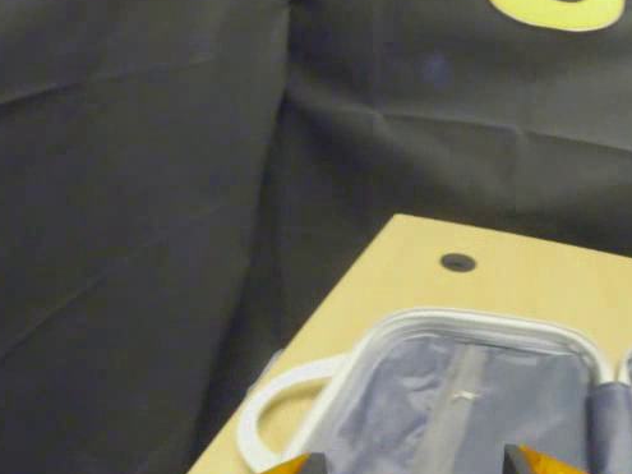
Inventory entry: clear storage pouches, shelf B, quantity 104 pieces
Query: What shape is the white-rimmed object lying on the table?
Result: It is roughly rectangular with rounded corners.
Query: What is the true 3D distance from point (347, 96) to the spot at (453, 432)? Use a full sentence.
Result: The direct distance between point (347, 96) and the spot at (453, 432) works out to 0.937 m.
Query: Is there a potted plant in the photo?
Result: No, there isn't.
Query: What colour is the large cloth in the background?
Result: The cloth is black or very dark grey.
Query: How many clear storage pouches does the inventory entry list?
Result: 104 pieces
